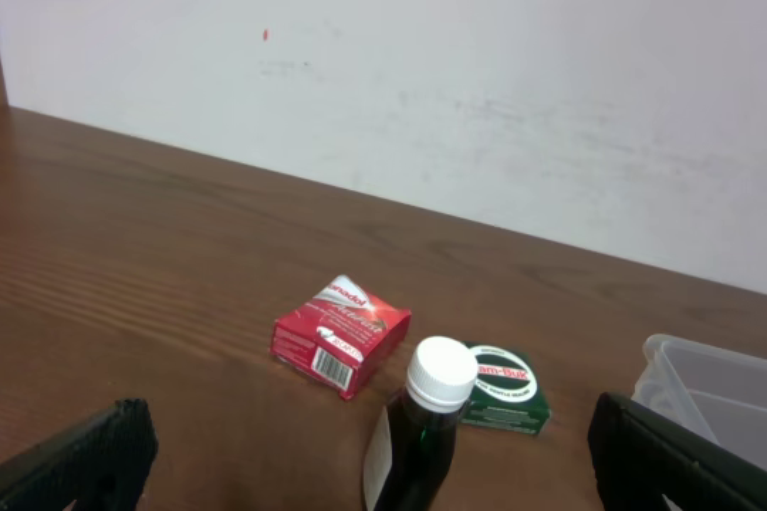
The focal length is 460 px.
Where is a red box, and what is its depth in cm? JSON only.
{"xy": [337, 335], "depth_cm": 31.8}
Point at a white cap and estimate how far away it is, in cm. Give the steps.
Location: (445, 364)
Edge pixels: (425, 407), (457, 343)
Size in pixels = √((457 − 425)² + (407 − 343)²) = 72 px
True size ≈ 3.4 cm
Distance = focal length × true size / size in pixels = 460 × 3.4 / 72 = 21.7 cm
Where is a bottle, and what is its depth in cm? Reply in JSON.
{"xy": [412, 440], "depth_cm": 21.4}
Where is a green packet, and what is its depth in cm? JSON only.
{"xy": [507, 403], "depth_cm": 31.5}
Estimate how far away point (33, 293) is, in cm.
34.2
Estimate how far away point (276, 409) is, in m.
0.30
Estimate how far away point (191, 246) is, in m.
0.44
